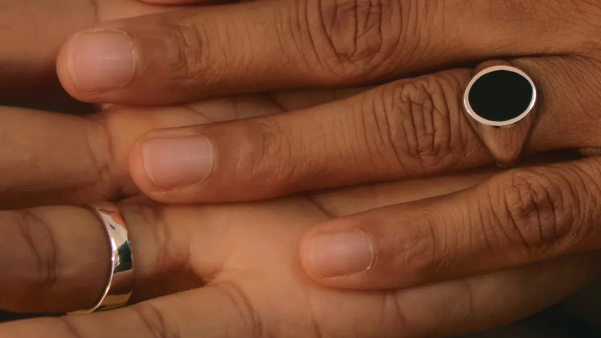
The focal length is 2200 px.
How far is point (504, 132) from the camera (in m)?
0.43
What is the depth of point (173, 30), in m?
0.43
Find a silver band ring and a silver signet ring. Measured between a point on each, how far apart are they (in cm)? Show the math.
Silver band ring: at (115, 259), depth ≈ 42.8 cm
Silver signet ring: at (501, 109), depth ≈ 43.4 cm
Offset across the image ≈ 8.0 cm
Depth offset = 43.4 − 42.8 = 0.6 cm
Total distance = √(offset across the image² + depth offset²) = √(8.0² + 0.6²) = 8.0 cm
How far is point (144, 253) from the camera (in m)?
0.43
